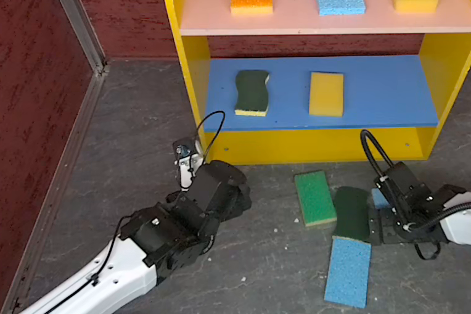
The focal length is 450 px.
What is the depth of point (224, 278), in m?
0.87
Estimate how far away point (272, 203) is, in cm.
97.5
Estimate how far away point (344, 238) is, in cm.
90.5
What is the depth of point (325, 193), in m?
0.97
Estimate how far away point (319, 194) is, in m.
0.96
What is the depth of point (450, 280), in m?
0.88
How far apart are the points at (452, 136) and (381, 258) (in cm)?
36.9
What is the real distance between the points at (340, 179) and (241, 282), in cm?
30.7
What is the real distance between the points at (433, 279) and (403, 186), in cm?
26.2
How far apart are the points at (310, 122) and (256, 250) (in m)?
0.28
